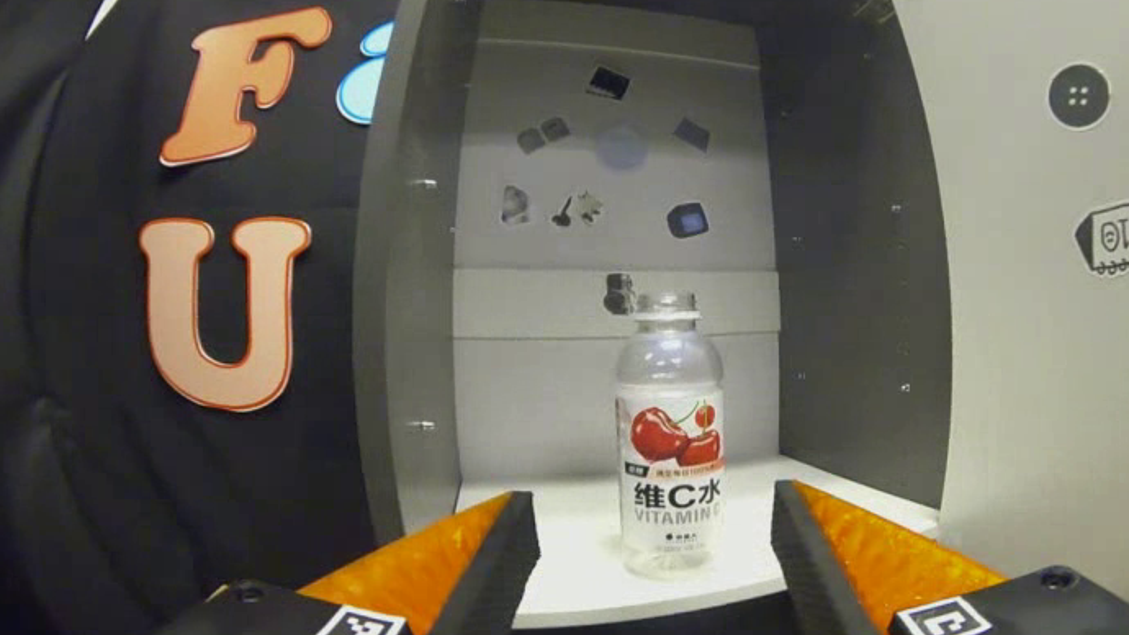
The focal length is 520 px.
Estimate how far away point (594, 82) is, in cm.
57.5
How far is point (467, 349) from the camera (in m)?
0.484
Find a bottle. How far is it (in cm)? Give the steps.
Pixel: (666, 395)
Endpoints: (617, 431), (725, 431)
Apparent size = 725 − 617 = 108 px
Actual size ≈ 6.1 cm
Depth = focal length × actual size / apparent size = 520 × 6.1 / 108 = 29.4 cm
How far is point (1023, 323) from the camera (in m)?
0.251
